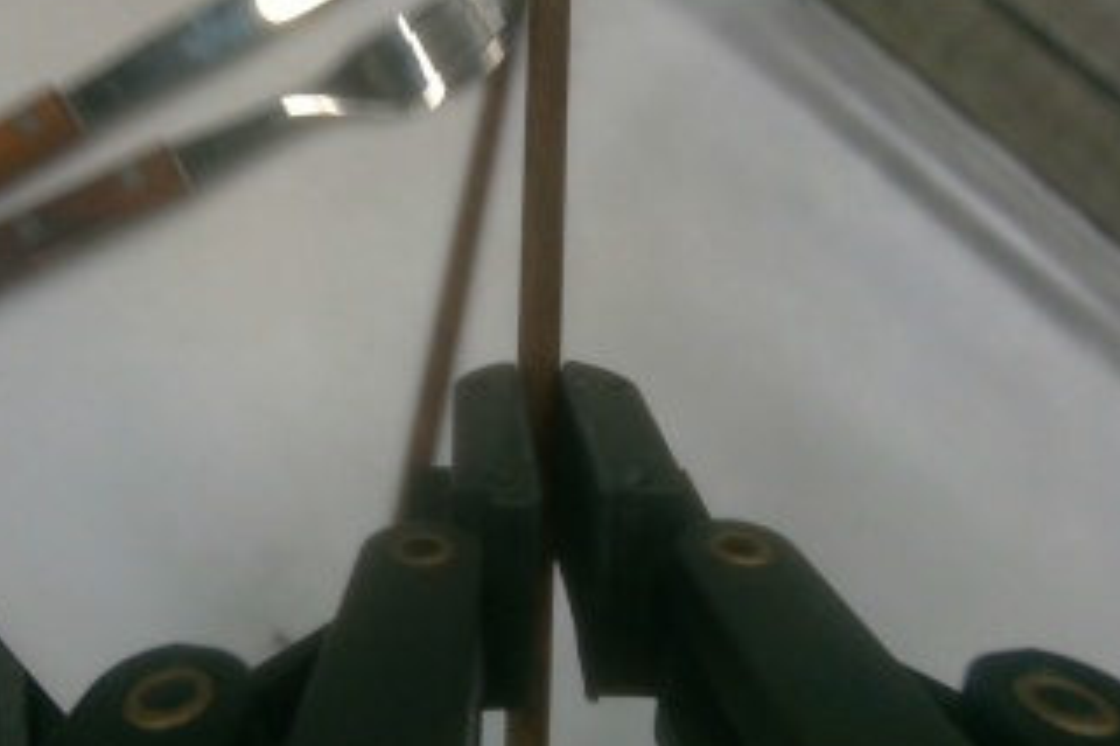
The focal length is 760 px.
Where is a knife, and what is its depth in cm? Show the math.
Position in the image: (82, 110)
Endpoints: (37, 97), (67, 148)
Size in the image = √((67 − 37)² + (148 − 97)²) = 59 px
Real size ≈ 1.4 cm
Distance = focal length × real size / size in the image = 760 × 1.4 / 59 = 18.0 cm
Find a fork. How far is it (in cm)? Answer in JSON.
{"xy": [442, 43], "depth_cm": 19.0}
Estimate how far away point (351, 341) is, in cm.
18.0
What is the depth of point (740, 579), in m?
0.063
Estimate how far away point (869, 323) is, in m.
0.175
